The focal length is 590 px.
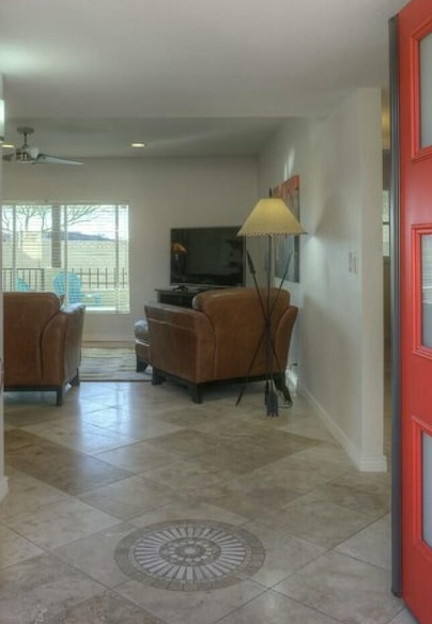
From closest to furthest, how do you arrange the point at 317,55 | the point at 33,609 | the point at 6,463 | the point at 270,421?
the point at 33,609
the point at 317,55
the point at 6,463
the point at 270,421

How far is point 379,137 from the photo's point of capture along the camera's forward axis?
10.8 feet

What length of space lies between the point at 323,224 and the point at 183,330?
4.74 ft

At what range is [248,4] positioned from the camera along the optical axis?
2.01 metres

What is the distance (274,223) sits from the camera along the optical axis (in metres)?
4.39

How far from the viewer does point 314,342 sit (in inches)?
183

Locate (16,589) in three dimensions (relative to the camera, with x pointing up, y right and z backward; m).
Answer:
(-1.00, -0.72, -2.17)

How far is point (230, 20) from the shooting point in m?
2.15

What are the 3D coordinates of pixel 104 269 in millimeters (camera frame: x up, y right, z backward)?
(590, -1551, -8107)

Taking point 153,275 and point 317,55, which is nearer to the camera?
point 317,55

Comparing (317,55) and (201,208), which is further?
(201,208)

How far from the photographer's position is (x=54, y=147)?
7.06 meters

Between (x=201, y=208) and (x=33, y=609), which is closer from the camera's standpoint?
(x=33, y=609)

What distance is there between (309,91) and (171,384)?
3.12 m

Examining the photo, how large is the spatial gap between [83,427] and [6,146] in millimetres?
2109

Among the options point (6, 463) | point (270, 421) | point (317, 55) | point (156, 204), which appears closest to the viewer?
point (317, 55)

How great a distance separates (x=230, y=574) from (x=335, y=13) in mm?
2118

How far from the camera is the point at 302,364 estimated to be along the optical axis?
519 centimetres

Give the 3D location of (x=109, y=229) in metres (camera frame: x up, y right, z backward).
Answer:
(1.15, -1.48, -8.09)

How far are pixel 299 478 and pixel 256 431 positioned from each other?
89 cm

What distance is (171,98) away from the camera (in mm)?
3231

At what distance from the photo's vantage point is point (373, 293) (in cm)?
340

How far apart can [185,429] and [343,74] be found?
2.55 m
